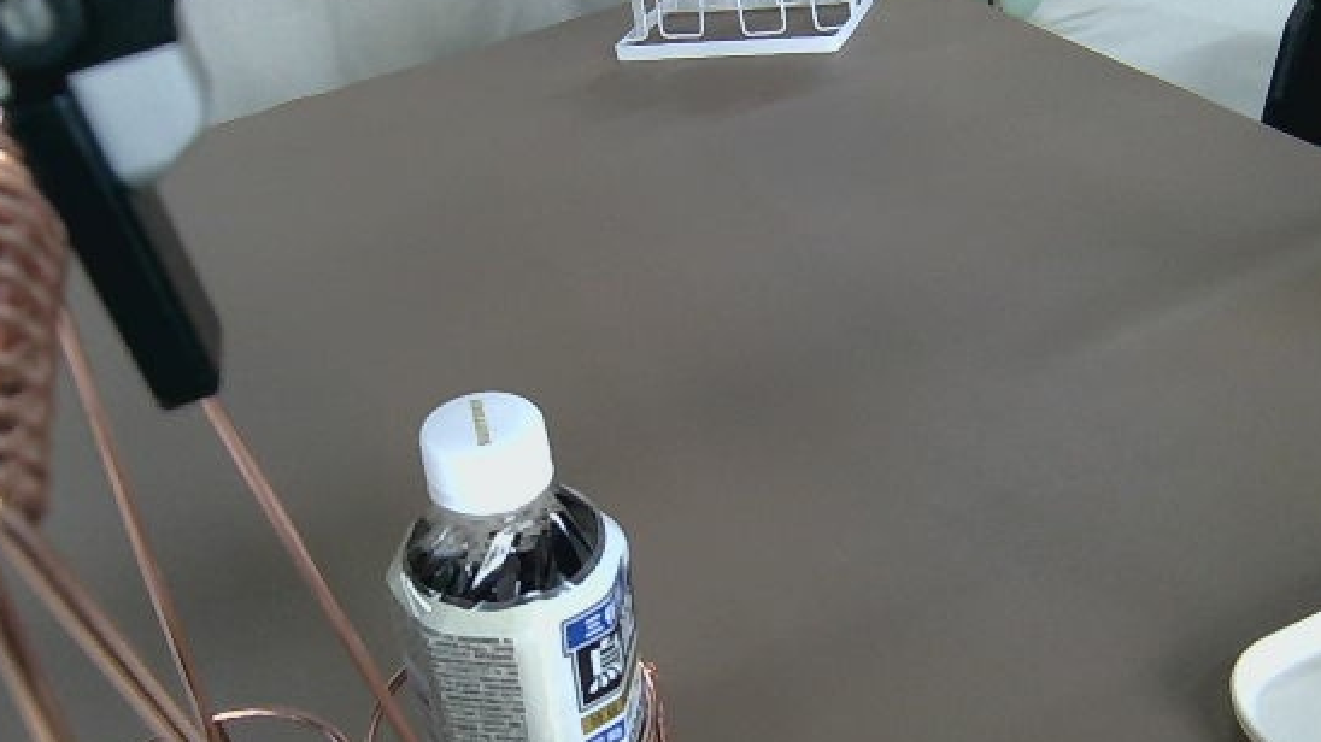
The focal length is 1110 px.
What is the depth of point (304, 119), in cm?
115.0
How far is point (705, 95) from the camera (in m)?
0.995
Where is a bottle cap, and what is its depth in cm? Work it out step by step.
Pixel: (483, 442)
Endpoints: (423, 464), (549, 443)
Size in pixels = √((549 − 423)² + (464 − 443)²) = 128 px
Real size ≈ 2.9 cm
Distance = focal length × real size / size in pixels = 1110 × 2.9 / 128 = 25.1 cm
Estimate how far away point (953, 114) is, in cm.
86.7
